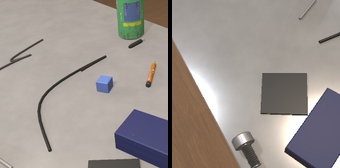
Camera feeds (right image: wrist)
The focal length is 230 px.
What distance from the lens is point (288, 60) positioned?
0.388 meters

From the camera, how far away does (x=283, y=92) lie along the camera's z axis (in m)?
0.358

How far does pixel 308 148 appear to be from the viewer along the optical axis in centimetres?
29.0

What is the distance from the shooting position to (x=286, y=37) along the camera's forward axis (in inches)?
16.13

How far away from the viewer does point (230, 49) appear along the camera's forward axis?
40.8cm

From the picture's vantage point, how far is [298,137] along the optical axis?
0.297 meters

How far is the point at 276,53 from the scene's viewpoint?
0.396m
